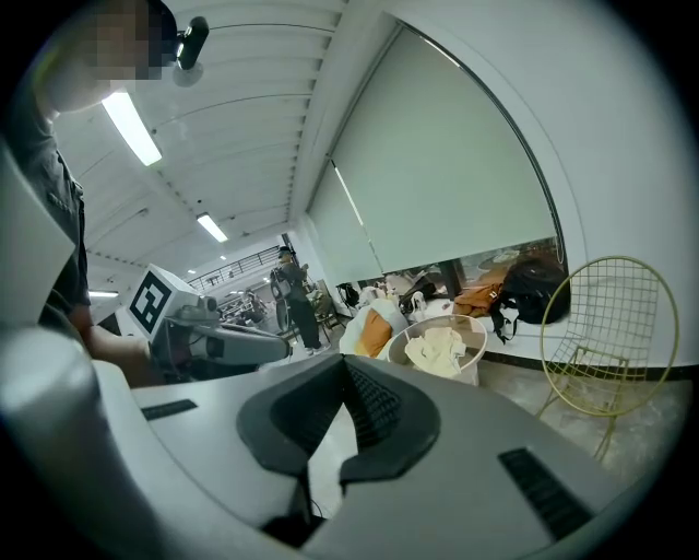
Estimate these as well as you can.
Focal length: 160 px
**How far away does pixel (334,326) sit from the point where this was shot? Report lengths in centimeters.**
Estimated at 325.3 cm.

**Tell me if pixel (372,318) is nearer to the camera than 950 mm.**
no

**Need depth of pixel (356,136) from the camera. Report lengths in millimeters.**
It's 1490 mm away.

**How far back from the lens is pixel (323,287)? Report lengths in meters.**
I'd estimate 4.081 m.

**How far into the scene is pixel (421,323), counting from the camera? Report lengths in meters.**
It's about 1.200 m away.

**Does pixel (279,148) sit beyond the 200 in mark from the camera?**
no

